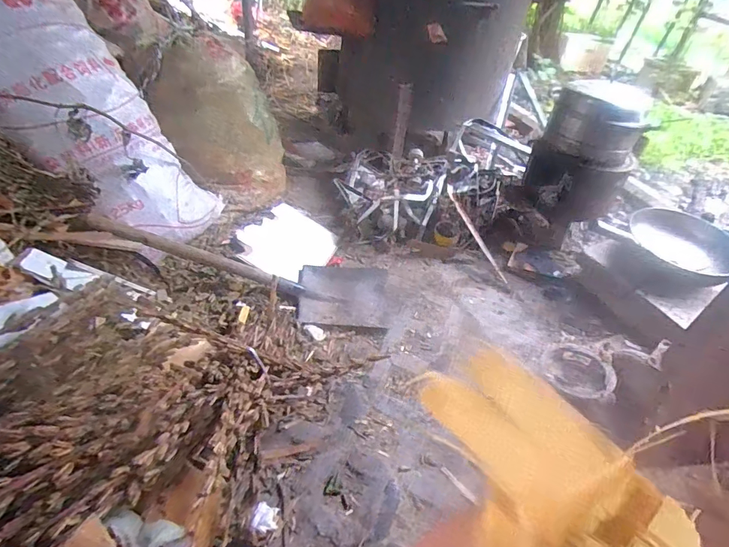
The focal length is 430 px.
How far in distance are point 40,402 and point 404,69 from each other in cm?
167.3

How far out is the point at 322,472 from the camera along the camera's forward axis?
91.5cm

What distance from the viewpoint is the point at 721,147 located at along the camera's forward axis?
7.101 feet

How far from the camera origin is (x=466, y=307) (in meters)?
1.340

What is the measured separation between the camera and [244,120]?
142.3cm

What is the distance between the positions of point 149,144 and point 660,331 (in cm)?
144.6

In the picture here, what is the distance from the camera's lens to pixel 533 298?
1379mm

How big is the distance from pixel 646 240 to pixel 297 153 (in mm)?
1402

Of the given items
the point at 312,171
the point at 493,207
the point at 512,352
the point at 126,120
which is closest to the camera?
the point at 126,120

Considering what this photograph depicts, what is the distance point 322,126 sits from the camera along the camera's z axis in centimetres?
233.4

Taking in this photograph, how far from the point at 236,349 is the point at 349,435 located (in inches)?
13.39

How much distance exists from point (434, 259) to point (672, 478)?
38.19 inches

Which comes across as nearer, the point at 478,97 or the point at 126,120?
the point at 126,120

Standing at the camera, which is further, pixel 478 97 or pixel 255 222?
pixel 478 97

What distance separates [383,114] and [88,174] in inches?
50.45

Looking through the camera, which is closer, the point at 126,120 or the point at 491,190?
the point at 126,120

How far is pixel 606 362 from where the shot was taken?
1.041m

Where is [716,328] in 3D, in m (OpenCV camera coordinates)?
(0.689, 0.108, 0.846)

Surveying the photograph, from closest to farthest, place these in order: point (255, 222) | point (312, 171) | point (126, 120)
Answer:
point (126, 120) < point (255, 222) < point (312, 171)

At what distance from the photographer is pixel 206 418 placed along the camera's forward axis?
0.743 meters

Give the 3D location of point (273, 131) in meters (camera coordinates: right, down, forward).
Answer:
(-0.324, -0.505, 1.535)

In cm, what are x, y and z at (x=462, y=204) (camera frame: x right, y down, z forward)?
(33.2, -23.3, 146.4)

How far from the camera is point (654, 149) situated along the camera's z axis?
2.102m
